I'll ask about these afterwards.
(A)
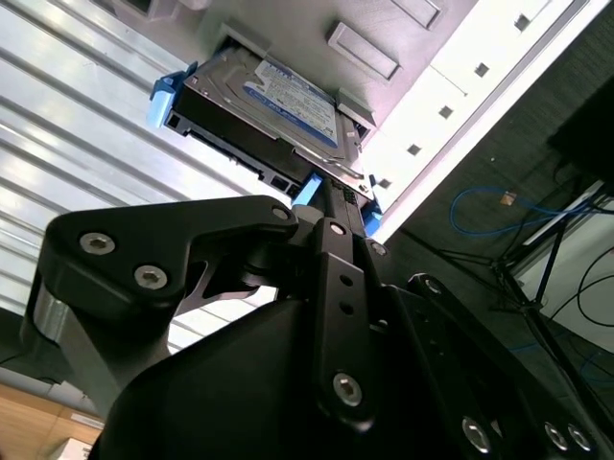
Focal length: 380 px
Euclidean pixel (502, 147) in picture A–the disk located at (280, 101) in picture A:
115.4 cm
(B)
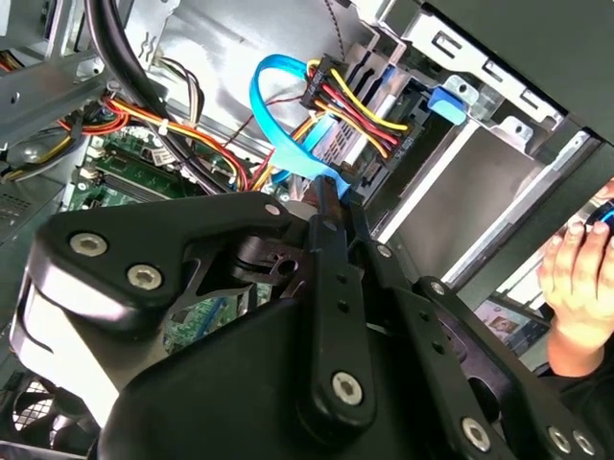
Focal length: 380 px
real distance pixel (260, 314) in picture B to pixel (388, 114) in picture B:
13.0 cm
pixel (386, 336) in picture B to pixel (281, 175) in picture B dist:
19.8 cm
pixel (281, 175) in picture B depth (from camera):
27.7 cm
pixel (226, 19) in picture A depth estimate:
27.4 cm
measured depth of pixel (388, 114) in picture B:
17.9 cm
